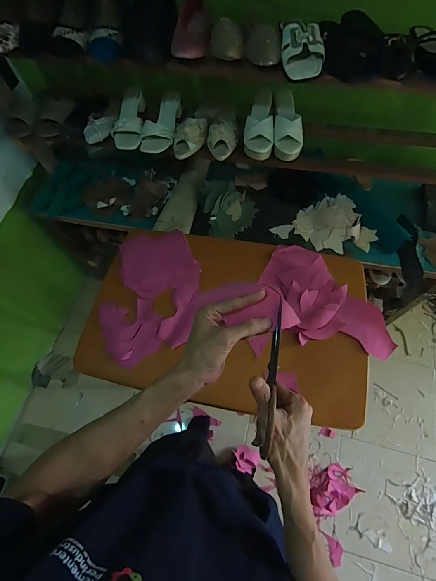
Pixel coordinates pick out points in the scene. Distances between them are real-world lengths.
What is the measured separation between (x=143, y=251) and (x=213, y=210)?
0.284 metres

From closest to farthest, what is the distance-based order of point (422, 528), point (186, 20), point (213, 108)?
point (186, 20) → point (213, 108) → point (422, 528)

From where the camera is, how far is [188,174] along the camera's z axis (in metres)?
1.041

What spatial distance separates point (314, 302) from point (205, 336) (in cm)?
50.0

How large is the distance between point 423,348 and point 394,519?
0.729 metres

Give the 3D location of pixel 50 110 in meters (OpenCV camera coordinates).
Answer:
(-0.522, -0.559, 0.929)

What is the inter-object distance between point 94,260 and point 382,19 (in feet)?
4.583

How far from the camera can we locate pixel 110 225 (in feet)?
3.378

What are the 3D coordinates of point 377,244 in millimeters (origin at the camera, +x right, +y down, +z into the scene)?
(535, -154, 1000)

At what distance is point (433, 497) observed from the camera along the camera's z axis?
3.909ft

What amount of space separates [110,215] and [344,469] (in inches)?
54.55

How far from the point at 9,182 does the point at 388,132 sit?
1.253 metres

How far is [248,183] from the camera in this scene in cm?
113.2

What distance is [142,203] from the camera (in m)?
1.080

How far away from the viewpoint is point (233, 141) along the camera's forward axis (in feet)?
2.814

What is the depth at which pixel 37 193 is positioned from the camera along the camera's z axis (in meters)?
1.154

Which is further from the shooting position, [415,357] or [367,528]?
[415,357]

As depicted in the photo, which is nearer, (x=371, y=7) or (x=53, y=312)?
(x=371, y=7)

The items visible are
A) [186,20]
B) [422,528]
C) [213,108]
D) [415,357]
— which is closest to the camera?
[186,20]

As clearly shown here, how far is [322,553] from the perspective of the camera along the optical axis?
0.337 m

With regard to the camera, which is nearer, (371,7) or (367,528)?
(371,7)

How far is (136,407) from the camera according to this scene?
1.213 ft

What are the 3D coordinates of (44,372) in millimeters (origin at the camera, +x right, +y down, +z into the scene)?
(-856, 405, 1475)
